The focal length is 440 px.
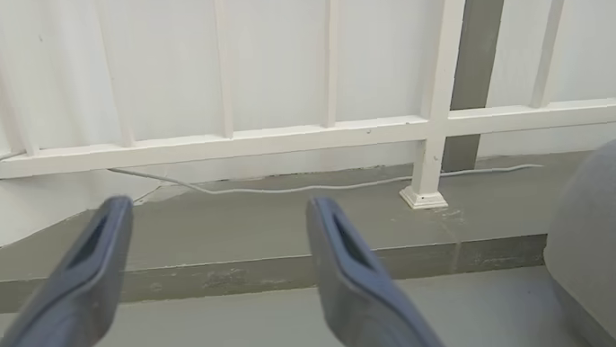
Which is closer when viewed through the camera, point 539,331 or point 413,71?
point 539,331

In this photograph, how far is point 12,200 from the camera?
78.2 cm

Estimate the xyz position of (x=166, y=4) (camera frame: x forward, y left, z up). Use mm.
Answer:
(927, 307, 376)

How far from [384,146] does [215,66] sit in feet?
1.513

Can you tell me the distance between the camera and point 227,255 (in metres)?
0.802

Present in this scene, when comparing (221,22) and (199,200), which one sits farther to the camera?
(199,200)

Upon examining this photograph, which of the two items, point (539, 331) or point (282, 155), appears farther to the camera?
point (282, 155)

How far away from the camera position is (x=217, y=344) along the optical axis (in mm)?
700

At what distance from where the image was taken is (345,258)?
0.089m

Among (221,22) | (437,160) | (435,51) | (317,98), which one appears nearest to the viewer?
(221,22)

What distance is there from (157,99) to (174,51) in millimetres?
121

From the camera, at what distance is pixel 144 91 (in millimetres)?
994

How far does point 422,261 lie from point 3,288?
78.2 cm

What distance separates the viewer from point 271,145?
84.4cm

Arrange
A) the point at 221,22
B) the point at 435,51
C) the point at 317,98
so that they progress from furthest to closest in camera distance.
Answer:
the point at 317,98 → the point at 435,51 → the point at 221,22

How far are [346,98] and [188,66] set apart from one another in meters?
0.387

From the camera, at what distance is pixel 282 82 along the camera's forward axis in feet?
3.499

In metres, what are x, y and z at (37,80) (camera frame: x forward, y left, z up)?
(0.763, 0.522, 0.186)

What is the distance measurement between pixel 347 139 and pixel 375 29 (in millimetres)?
329

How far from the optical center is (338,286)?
0.285 ft

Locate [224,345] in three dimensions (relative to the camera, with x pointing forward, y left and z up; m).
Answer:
(0.702, 0.136, -0.284)

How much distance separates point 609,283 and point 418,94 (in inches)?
24.50

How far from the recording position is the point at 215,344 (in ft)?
2.297
